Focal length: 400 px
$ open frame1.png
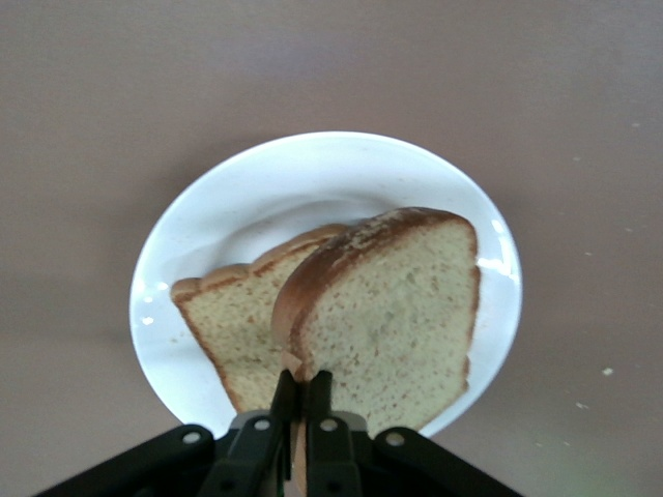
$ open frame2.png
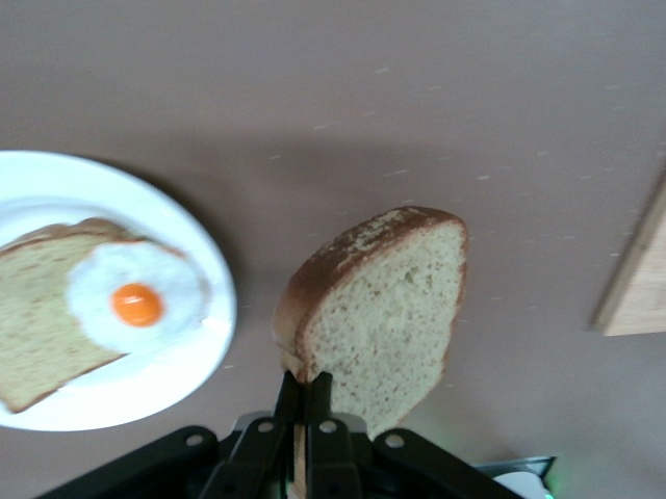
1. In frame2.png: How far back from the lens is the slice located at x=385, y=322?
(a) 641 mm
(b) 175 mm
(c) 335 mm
(b)
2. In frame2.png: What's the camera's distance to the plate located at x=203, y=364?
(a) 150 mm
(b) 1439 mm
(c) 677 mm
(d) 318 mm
(d)
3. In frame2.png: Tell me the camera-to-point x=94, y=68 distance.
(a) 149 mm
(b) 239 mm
(b)
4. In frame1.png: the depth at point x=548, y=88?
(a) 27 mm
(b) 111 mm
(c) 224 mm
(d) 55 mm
(c)
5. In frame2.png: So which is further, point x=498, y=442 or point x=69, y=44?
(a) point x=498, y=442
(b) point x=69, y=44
(a)
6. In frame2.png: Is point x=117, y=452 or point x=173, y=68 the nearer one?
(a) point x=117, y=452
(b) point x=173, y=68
(b)
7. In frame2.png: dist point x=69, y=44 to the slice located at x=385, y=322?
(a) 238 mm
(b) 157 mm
(a)
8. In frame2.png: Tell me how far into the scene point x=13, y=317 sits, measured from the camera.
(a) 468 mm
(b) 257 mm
(b)
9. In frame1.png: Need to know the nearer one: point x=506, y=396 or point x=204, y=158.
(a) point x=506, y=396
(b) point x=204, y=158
(b)
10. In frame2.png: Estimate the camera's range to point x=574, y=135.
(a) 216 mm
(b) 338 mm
(b)
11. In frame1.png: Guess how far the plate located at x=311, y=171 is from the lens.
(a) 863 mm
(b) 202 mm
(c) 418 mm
(b)
